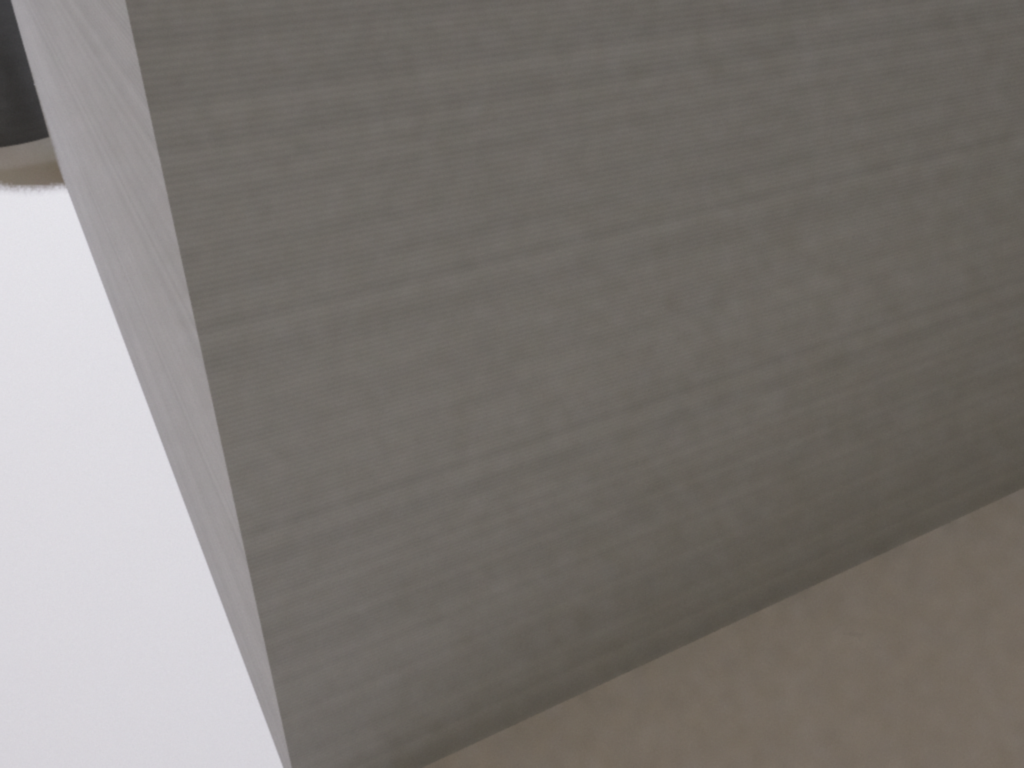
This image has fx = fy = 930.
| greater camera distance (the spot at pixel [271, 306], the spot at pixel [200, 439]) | spot at pixel [200, 439] |
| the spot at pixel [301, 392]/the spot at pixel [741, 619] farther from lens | spot at pixel [741, 619] |
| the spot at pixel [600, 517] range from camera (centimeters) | 13.1 |
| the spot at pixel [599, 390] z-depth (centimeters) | 11.8 |
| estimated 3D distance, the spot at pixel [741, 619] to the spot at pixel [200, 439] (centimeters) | 9.9 |
